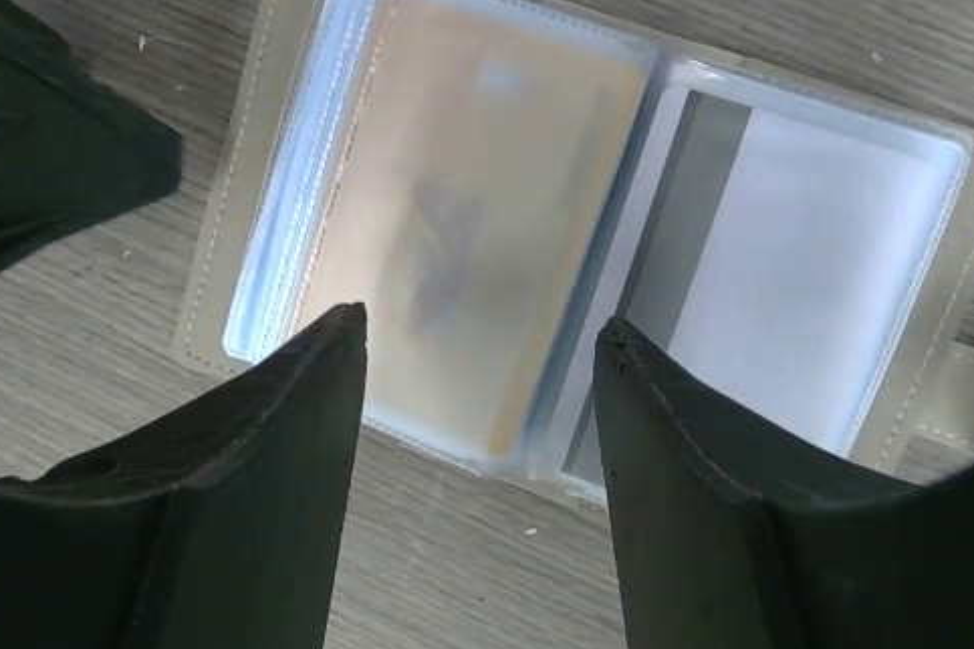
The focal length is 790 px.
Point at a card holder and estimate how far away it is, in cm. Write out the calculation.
Position in the image: (499, 166)
Endpoints: (227, 145), (943, 367)
Size in pixels = √((943 − 227)² + (367 − 145)²) = 750 px
Physical size ≈ 16.2 cm
Depth = focal length × physical size ÷ size in pixels = 790 × 16.2 ÷ 750 = 17.1 cm
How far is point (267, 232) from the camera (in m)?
0.178
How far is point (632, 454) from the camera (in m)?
0.109
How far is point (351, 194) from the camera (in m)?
0.171
